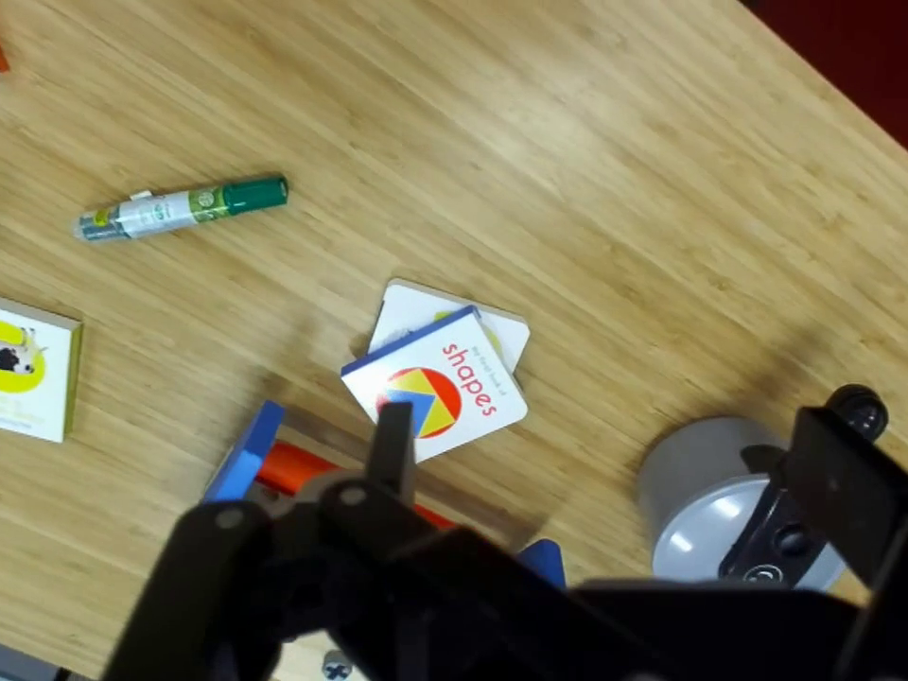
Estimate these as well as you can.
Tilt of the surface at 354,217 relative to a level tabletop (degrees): 0°
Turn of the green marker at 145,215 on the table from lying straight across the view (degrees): 12°
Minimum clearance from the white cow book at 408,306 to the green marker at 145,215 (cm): 8.4 cm
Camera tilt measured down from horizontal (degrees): 62°
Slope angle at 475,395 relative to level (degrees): 1°
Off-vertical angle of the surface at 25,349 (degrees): 87°
